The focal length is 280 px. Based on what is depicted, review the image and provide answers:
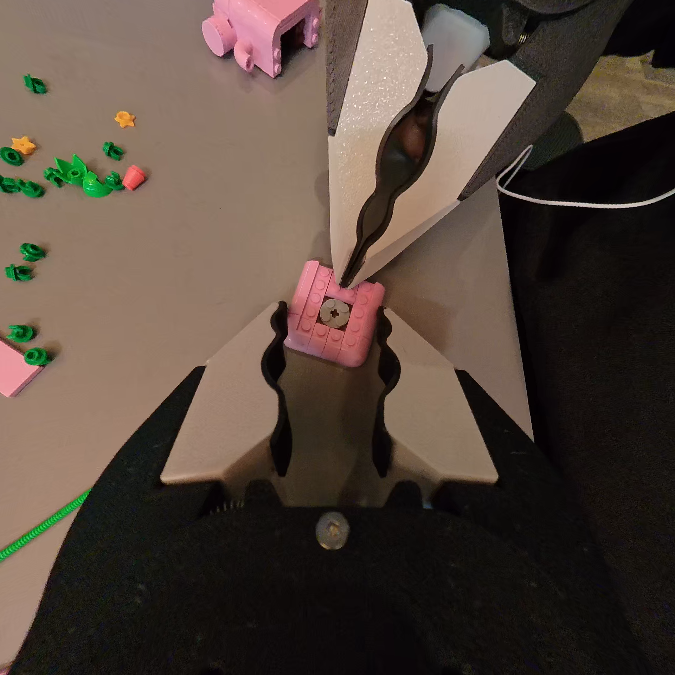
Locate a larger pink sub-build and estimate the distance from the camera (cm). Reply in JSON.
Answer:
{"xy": [255, 33], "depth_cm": 16.9}

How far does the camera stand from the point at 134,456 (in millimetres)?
66

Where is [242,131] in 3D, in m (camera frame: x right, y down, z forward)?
(-0.059, -0.127, 0.174)

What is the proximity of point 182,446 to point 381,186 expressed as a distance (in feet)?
0.599

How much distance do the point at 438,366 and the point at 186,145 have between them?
18.7 cm

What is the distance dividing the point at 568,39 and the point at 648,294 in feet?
0.395

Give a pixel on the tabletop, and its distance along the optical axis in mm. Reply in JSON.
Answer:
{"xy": [182, 237], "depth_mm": 152}

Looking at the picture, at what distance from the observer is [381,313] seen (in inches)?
5.01

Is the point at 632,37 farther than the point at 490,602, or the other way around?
the point at 632,37

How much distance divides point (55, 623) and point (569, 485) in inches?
7.80

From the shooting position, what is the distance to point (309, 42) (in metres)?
0.194

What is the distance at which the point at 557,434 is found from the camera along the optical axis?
6.09 inches

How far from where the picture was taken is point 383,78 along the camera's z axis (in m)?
0.099

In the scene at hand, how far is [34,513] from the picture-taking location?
0.376ft

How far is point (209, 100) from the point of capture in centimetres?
17.5

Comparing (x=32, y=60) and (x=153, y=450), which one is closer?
(x=153, y=450)

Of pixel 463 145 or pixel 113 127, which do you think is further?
pixel 113 127

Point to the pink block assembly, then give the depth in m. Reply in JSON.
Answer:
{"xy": [334, 317], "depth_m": 0.150}

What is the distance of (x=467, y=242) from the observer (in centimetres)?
18.4

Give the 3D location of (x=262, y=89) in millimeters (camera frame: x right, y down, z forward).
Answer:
(-49, -162, 185)
